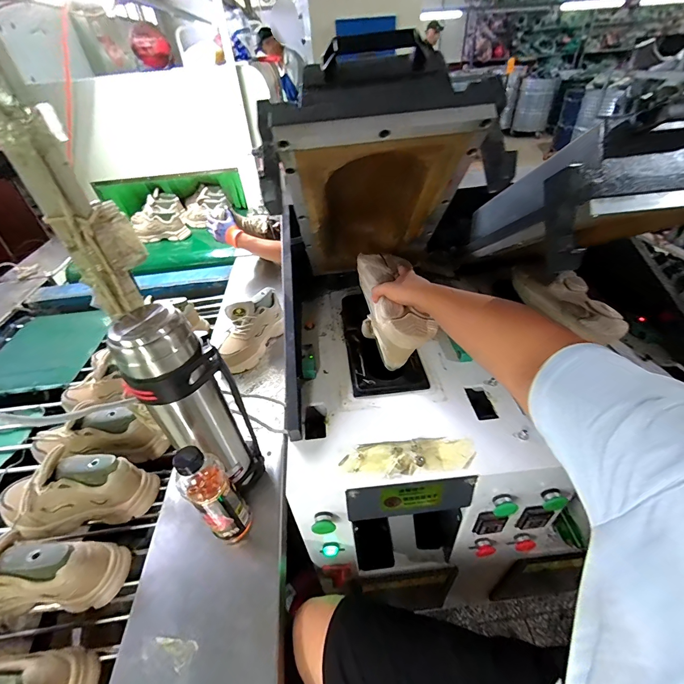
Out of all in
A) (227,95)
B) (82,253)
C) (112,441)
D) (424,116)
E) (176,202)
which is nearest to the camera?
(424,116)

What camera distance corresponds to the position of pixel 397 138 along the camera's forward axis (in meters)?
0.423

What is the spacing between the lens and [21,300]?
1.344 meters

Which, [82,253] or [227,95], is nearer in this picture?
[82,253]

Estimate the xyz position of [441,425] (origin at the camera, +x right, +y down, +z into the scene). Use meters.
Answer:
(0.174, 0.146, 0.596)

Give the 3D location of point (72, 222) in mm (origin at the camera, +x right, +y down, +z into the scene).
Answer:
(-347, -154, 439)

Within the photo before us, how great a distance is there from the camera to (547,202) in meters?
0.495

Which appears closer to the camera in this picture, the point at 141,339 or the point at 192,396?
the point at 141,339

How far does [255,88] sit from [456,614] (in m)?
2.273

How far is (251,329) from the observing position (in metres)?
0.936

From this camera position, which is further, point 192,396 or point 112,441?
point 112,441

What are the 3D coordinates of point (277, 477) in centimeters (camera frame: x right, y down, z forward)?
(-13.1, 27.6, 69.5)

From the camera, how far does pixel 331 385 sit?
68.3 cm

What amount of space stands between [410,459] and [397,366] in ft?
0.620

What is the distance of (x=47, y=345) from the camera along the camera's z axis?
1.243m

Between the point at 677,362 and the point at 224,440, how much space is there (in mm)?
894

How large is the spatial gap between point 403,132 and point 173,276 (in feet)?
4.256

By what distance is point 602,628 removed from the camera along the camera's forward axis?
0.248m

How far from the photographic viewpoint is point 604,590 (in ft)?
0.838

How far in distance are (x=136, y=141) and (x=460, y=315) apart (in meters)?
2.027

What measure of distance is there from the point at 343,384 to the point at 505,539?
469 mm

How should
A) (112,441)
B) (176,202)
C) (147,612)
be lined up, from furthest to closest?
(176,202), (112,441), (147,612)

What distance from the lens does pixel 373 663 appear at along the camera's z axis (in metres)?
0.462
